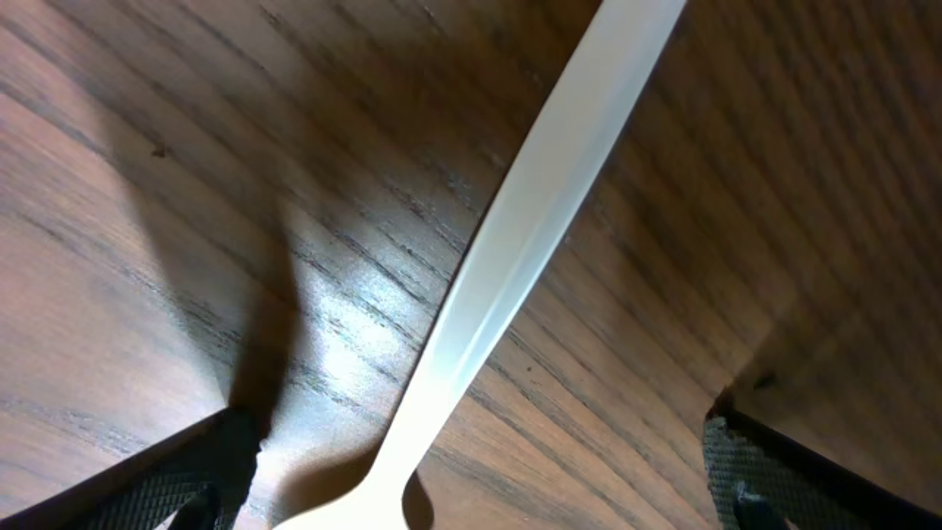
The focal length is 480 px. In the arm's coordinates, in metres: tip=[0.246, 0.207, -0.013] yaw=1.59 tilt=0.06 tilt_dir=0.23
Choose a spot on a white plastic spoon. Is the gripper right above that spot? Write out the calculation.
White plastic spoon: at (583, 115)
Where the gripper would land: (470, 430)
Gap right in the image ≈ 0.015 m
Gap up in the image ≈ 0.063 m
Image right, in the arm's axes = (cos(yaw), sin(yaw)) = (cos(1.59), sin(1.59)) = (-0.019, 1.000)
Image up, in the arm's axes = (-sin(yaw), cos(yaw)) = (-1.000, -0.019)
Move = gap right · image right + gap up · image up = 0.015 · (-0.019, 1.000) + 0.063 · (-1.000, -0.019) = (-0.063, 0.014) m
New position = tip + move = (0.246, 0.207) + (-0.063, 0.014) = (0.183, 0.221) m
Distance to move = √((-0.063)² + 0.014²) = 0.065 m
Lined up (within 0.02 m)? 0.065 ≥ 0.02, so no
